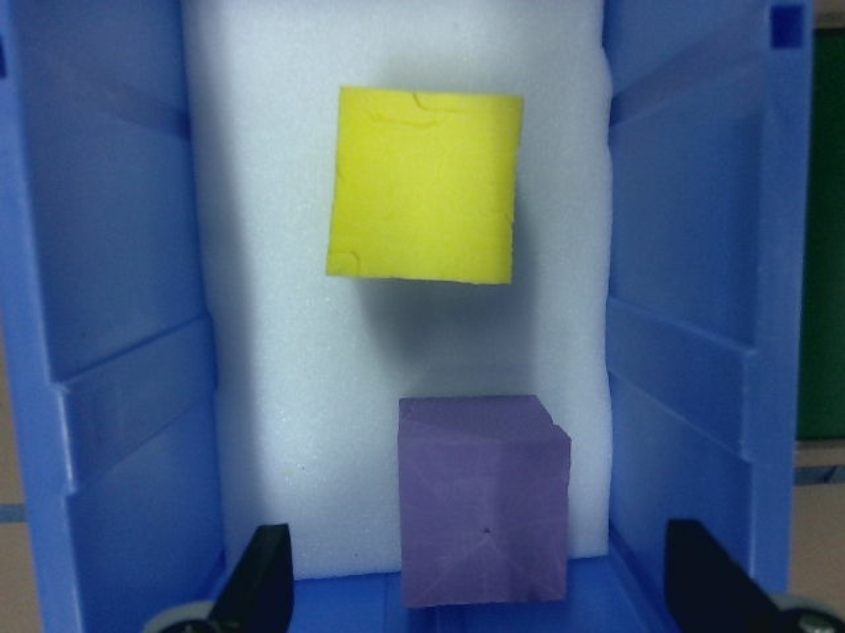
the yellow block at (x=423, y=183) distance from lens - 19 centimeters
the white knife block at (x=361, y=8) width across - not in frame
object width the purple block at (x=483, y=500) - 6 centimeters
